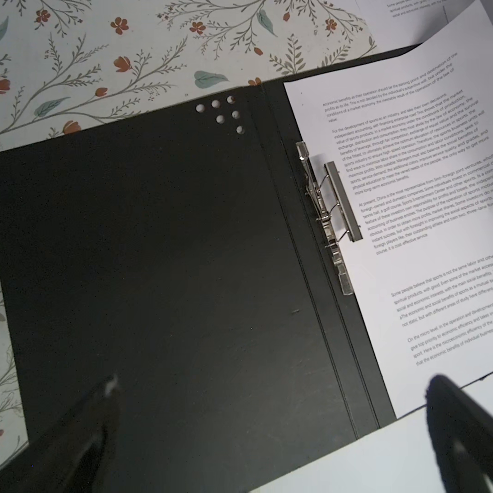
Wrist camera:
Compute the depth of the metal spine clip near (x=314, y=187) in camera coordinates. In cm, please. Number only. 28.7
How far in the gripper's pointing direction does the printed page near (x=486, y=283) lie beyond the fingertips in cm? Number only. 17.1
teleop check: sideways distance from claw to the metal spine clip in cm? 4.1 to the right
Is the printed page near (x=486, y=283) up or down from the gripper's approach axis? down
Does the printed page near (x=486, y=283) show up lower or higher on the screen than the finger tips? Higher
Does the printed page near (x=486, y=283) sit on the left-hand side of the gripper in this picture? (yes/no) No
